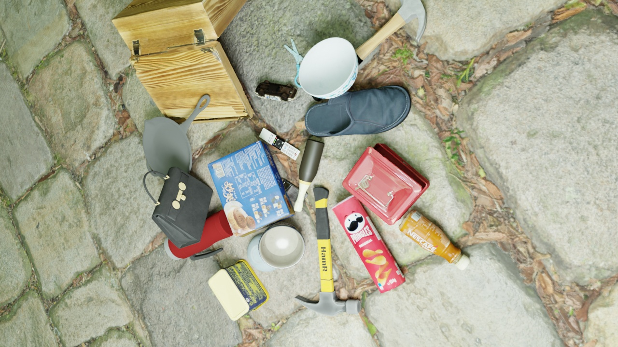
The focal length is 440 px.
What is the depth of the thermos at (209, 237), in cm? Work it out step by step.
Edges: (167, 253), (227, 221)
Real size across the view ≈ 19.2 cm
Size in the image = √((227 − 167)² + (253 − 221)²) = 68 px
Depth = focal length × real size / size in the image = 440 × 19.2 / 68 = 124.2 cm
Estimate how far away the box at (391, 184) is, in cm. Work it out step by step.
Edges: (358, 159), (412, 205)
Real size across the view ≈ 16.3 cm
Size in the image = √((412 − 358)² + (205 − 159)²) = 71 px
Depth = focal length × real size / size in the image = 440 × 16.3 / 71 = 101.0 cm
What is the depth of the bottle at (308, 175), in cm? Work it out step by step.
Edges: (316, 140), (297, 212)
Real size across the view ≈ 18.8 cm
Size in the image = √((316 − 297)² + (212 − 140)²) = 74 px
Depth = focal length × real size / size in the image = 440 × 18.8 / 74 = 111.8 cm
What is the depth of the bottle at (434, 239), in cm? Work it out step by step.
Edges: (404, 217), (467, 265)
Real size across the view ≈ 17.7 cm
Size in the image = √((467 − 404)² + (265 − 217)²) = 79 px
Depth = focal length × real size / size in the image = 440 × 17.7 / 79 = 98.6 cm
